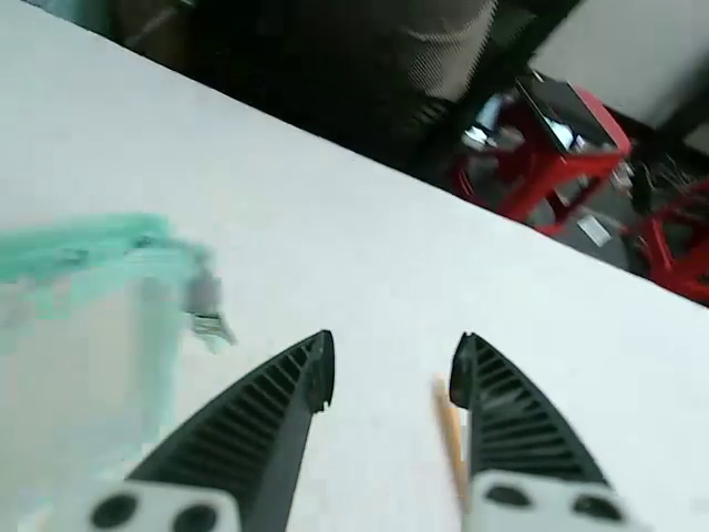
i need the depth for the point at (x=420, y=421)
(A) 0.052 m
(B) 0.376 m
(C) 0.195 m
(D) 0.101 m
B

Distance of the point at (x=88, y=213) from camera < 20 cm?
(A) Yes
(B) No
B

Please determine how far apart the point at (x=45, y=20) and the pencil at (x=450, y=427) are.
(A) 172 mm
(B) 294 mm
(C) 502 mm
C

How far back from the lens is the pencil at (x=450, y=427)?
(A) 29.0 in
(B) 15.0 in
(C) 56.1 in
B

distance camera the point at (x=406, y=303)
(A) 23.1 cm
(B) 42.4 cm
B

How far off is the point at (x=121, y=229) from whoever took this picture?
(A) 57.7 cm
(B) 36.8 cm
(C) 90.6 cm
B

